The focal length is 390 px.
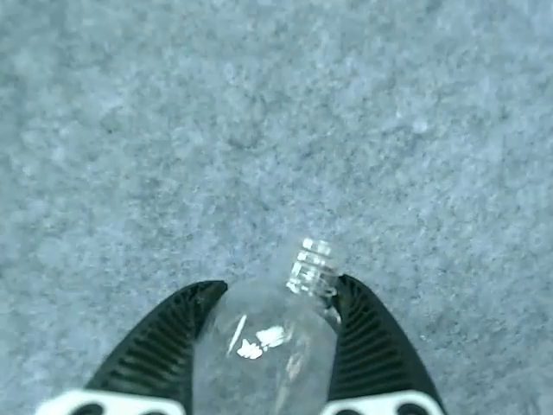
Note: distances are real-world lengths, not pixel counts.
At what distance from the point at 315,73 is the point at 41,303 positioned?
0.107 m

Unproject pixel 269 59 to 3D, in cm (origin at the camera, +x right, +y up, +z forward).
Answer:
(-0.5, 4.3, 11.3)

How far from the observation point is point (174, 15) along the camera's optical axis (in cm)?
10.8

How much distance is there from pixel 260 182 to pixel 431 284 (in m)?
0.067

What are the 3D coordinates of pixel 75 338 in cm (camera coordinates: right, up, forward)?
(-6.5, -4.0, 12.1)

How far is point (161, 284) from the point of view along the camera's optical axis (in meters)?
0.121

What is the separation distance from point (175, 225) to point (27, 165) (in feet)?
0.144

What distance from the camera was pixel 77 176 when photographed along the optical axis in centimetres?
11.2

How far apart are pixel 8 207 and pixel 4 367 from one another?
0.168 ft

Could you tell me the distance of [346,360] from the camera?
0.089 m

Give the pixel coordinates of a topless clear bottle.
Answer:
(269, 345)

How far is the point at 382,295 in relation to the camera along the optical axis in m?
0.130

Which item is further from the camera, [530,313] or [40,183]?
[530,313]

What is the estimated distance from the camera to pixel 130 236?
0.117 meters

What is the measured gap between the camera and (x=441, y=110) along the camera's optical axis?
0.399 feet

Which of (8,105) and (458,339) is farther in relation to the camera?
(458,339)

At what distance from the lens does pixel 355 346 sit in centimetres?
9.2
